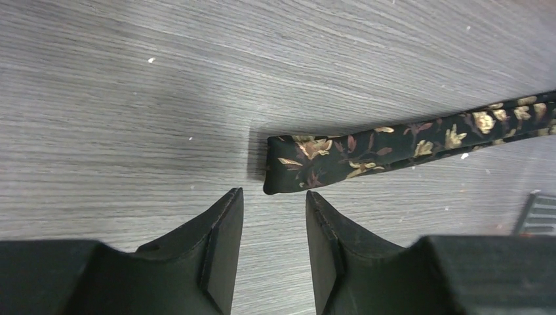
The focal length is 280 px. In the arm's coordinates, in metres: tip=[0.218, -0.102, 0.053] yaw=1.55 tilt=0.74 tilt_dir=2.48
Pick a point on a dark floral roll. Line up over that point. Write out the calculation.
Dark floral roll: at (311, 161)
Spot straight below the gripper: (242, 170)
Gap right in the picture ≈ 0.041 m
Gap up in the picture ≈ 0.005 m
Picture right, in the arm's axes = (cos(yaw), sin(yaw)) = (cos(1.55), sin(1.55)) = (0.021, 1.000)
Picture up, in the arm's axes = (-sin(yaw), cos(yaw)) = (-1.000, 0.021)
Move = gap right · picture right + gap up · picture up = 0.041 · (0.021, 1.000) + 0.005 · (-1.000, 0.021) = (-0.004, 0.041) m
Goal = tip + move = (0.218, -0.102) + (-0.004, 0.041) = (0.214, -0.061) m
Length of the move = √((-0.004)² + 0.041²) = 0.041 m
Lined up to begin with (within 0.02 m)? 0.041 ≥ 0.02, so no
